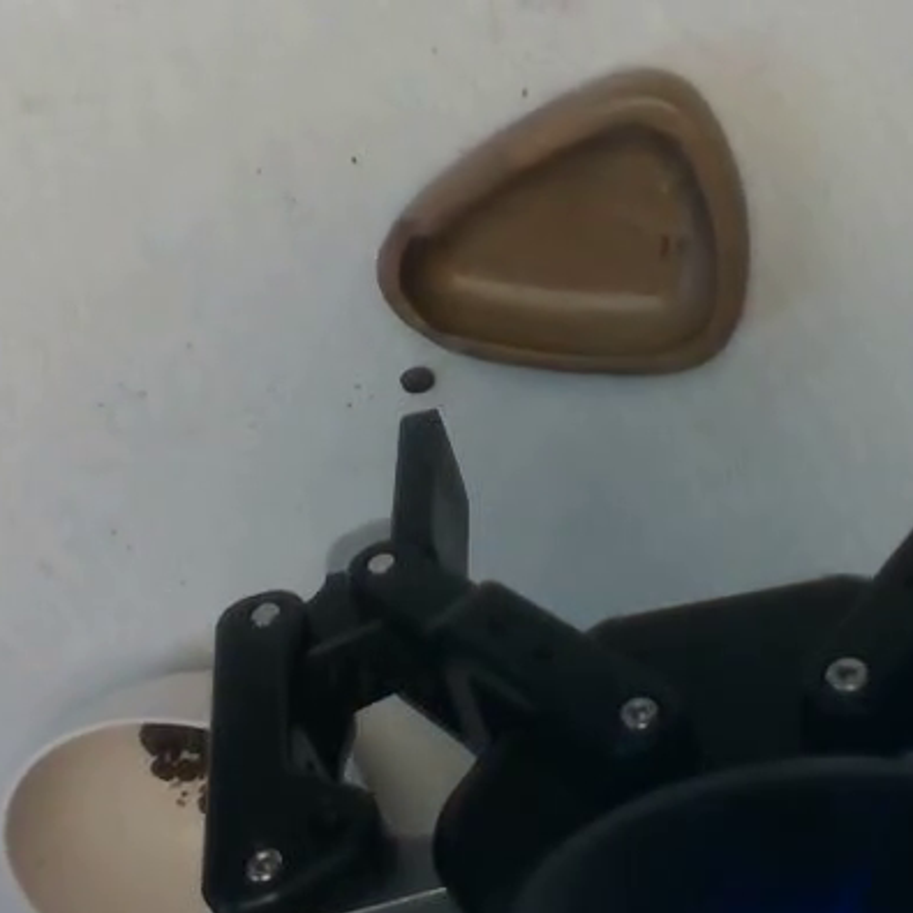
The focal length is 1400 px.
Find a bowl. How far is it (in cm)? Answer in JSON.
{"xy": [572, 232], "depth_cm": 37.0}
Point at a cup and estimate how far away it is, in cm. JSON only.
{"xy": [112, 858], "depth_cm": 47.9}
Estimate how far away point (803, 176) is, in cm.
36.1
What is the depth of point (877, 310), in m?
0.379
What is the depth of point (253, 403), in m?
0.411
